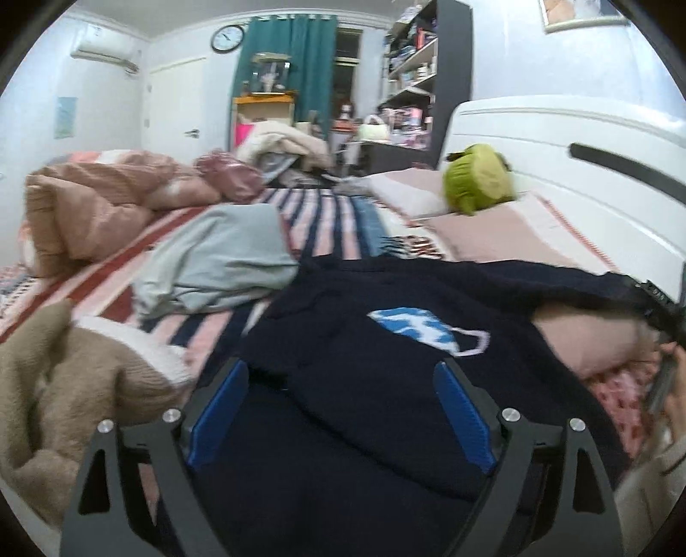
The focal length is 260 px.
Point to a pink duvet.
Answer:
(94, 206)

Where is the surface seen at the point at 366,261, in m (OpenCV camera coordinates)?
(0.051, -0.057, 0.534)

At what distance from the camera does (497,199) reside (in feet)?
2.272

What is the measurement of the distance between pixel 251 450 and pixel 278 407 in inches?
2.11

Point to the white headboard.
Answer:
(558, 172)

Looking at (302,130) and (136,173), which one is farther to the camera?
(302,130)

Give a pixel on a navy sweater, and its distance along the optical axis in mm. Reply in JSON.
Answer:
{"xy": [386, 386], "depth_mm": 250}

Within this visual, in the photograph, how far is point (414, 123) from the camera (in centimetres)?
176.3

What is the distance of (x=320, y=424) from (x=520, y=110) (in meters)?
1.220

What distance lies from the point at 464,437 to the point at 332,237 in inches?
24.94

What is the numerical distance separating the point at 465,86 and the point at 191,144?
288.7 centimetres

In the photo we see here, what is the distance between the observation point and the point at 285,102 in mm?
2209

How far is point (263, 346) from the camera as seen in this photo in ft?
0.847

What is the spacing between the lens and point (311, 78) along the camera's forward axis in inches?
84.79

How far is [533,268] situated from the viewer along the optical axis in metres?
0.351

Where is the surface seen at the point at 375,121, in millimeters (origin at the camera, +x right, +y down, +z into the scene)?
(278, -1356, 1813)

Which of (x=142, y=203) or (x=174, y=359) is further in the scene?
(x=142, y=203)

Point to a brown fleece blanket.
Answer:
(64, 386)

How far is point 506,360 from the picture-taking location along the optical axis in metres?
0.264

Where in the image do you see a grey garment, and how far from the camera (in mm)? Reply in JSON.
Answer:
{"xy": [223, 262], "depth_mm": 370}

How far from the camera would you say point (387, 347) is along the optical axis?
29.9cm

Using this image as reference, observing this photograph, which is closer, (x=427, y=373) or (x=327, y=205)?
(x=427, y=373)

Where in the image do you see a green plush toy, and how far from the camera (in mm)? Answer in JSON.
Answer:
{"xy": [478, 178], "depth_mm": 660}
